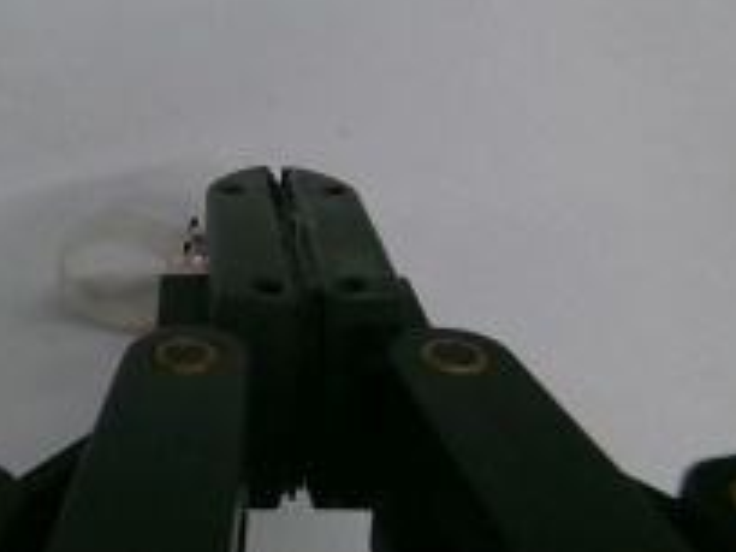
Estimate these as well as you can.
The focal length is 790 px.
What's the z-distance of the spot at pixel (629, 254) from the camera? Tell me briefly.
About 0.164 metres from the camera.
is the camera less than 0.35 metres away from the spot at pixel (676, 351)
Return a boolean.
true
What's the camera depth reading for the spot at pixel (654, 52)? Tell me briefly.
About 0.176 metres.
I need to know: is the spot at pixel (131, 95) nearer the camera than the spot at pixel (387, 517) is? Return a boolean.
false
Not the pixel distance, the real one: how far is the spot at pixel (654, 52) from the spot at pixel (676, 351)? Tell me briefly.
About 0.063 metres apart.
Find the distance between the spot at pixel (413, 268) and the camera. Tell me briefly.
Roughly 0.144 metres from the viewpoint.
